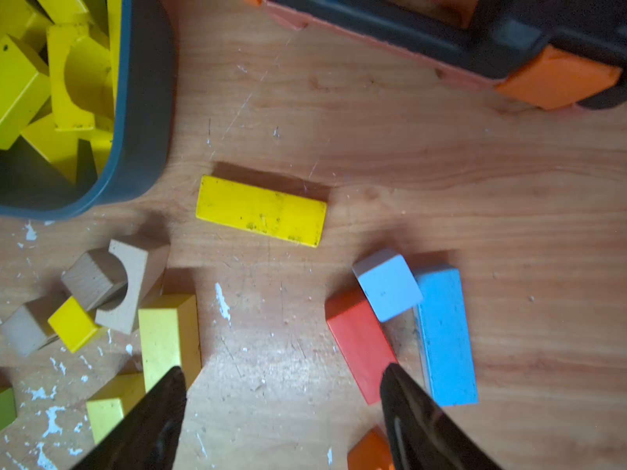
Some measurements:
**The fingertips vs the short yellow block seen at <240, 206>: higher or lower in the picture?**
lower

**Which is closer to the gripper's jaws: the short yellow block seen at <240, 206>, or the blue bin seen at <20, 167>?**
short yellow block

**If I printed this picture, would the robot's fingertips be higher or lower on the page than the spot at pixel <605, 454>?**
higher

